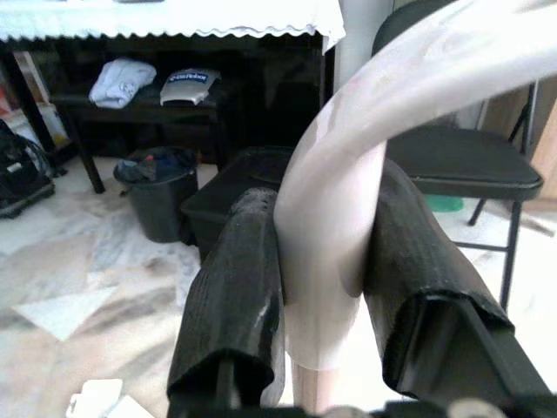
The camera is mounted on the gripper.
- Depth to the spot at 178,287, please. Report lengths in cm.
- 107.5cm.
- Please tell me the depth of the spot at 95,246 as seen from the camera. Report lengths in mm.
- 1258mm.
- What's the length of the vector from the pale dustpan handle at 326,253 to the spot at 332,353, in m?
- 0.043m.
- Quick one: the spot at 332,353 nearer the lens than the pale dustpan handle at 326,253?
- No.
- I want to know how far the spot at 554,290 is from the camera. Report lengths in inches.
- 39.5in.
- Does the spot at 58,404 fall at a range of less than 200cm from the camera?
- Yes.
